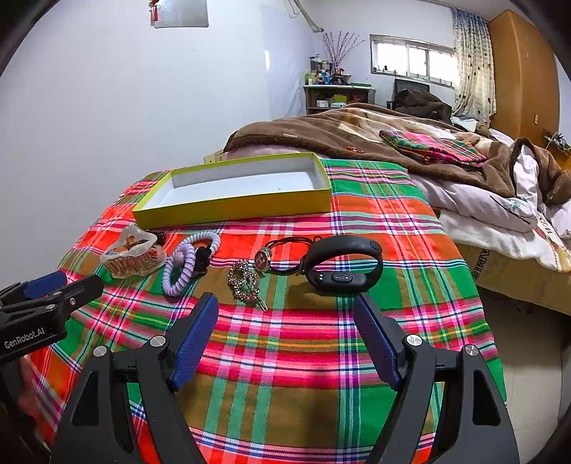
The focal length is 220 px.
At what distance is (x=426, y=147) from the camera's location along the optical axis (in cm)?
50.5

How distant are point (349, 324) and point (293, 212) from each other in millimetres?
156

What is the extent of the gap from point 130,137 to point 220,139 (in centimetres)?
63.7

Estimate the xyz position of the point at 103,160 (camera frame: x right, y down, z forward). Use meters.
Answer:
(-0.807, -0.353, 0.686)

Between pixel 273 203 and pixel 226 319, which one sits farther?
pixel 273 203

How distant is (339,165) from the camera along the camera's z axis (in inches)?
15.37

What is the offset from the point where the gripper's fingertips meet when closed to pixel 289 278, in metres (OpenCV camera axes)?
(0.004, -0.001, 0.067)

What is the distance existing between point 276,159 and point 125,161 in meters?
0.88

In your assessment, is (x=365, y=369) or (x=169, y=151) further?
(x=169, y=151)

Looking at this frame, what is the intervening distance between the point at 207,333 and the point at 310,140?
55.1 cm

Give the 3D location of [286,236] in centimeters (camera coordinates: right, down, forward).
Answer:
(0.3, -0.3, 24.3)

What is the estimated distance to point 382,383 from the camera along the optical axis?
111 mm

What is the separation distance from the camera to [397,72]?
1.73 meters

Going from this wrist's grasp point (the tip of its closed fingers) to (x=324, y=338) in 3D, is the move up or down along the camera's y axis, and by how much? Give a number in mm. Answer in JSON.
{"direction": "down", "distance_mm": 36}

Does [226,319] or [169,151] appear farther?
[169,151]

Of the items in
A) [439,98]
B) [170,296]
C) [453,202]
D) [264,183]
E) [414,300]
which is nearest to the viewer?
[414,300]

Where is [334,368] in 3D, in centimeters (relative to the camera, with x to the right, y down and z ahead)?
(3.4, 8.7, 12.7)

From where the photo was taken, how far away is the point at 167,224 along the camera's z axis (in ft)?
0.90

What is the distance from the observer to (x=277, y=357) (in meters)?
0.14

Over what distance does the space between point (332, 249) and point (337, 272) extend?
38mm

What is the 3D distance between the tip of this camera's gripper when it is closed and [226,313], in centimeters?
6.8

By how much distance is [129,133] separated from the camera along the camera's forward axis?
0.76 meters

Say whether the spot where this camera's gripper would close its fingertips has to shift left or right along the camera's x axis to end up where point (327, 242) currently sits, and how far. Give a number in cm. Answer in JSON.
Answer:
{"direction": "right", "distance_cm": 3.1}

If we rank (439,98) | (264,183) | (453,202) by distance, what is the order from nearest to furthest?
(264,183) < (453,202) < (439,98)

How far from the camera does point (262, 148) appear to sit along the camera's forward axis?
0.56 metres

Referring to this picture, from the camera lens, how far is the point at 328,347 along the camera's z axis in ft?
0.46

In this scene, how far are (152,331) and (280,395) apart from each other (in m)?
0.12
